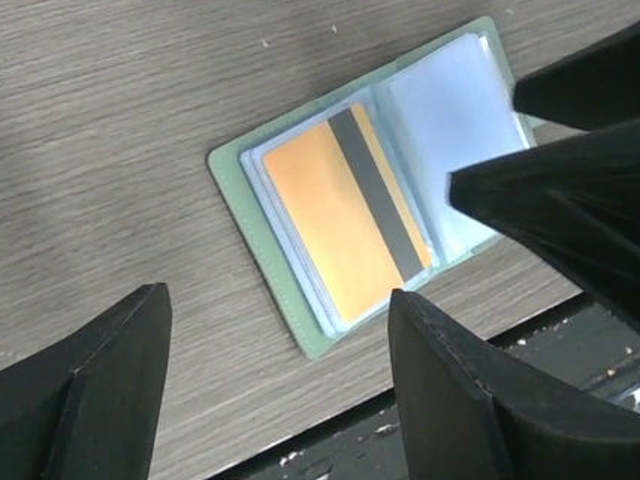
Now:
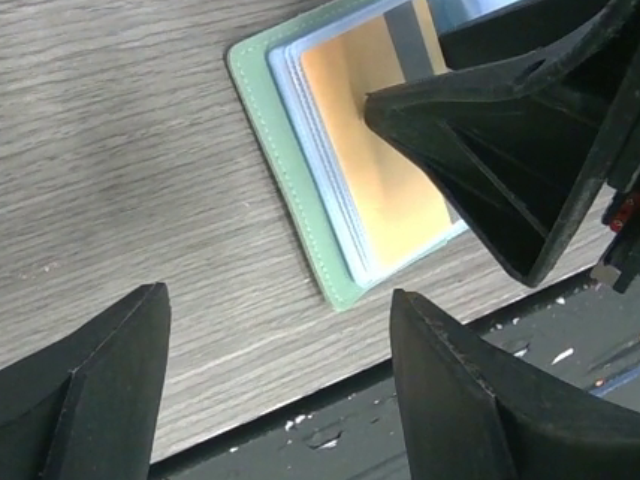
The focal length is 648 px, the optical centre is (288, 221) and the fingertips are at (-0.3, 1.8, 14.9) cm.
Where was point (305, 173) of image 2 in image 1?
[275, 247]
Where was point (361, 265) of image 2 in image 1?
[328, 321]
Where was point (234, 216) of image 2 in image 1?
[220, 286]
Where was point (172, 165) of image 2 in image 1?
[168, 249]
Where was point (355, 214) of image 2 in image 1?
[319, 279]
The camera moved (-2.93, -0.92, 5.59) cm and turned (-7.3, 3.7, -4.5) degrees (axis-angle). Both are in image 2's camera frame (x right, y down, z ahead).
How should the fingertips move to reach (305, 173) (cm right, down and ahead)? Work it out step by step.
Same point in image 1: (275, 247)
Lens distortion: small
Without the rotation = (275, 247) rotated by (7.3, -3.7, 4.5) degrees = (234, 162)
Shift in x = 234 - 305 = -71 px
Pixels from centre = 234 - 288 = -54 px
Depth = (focal length * move right - pixels from centre * move ahead) / shift = (648 * (-2.93) - (-54) * 5.59) / (-71) = (-1898.64 - (-301.86)) / (-71) = -1596.78 / (-71) = 22.5 cm
Right of the camera = (x - centre x) * depth / focal length = (305 - 288) * 22.5 / 648 = 0.6 cm
Down from the camera = (y - centre y) * depth / focal length = (173 - 221) * 22.5 / 648 = -1.7 cm
Offset = (right, down, depth) - fingertips = (0.6, -1.7, 22.5) - (-0.3, 1.8, 14.9) = (0.9, -3.5, 7.6) cm
Between the fingers? no
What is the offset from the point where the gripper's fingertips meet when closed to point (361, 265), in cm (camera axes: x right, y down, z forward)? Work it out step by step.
Same point in image 1: (328, 321)
Lens distortion: small
Without the rotation = (328, 321) rotated by (7.3, -3.7, 4.5) degrees = (281, 239)
Shift in x = 281 - 361 = -80 px
Pixels from centre = 281 - 288 = -7 px
Depth = (focal length * move right - pixels from centre * move ahead) / shift = (648 * (-2.93) - (-7) * 5.59) / (-80) = (-1898.64 - (-39.13)) / (-80) = -1859.51 / (-80) = 23.2 cm
Right of the camera = (x - centre x) * depth / focal length = (361 - 288) * 23.2 / 648 = 2.6 cm
Down from the camera = (y - centre y) * depth / focal length = (265 - 221) * 23.2 / 648 = 1.6 cm
Offset = (right, down, depth) - fingertips = (2.6, 1.6, 23.2) - (-0.3, 1.8, 14.9) = (2.9, -0.2, 8.3) cm
Between the fingers? no
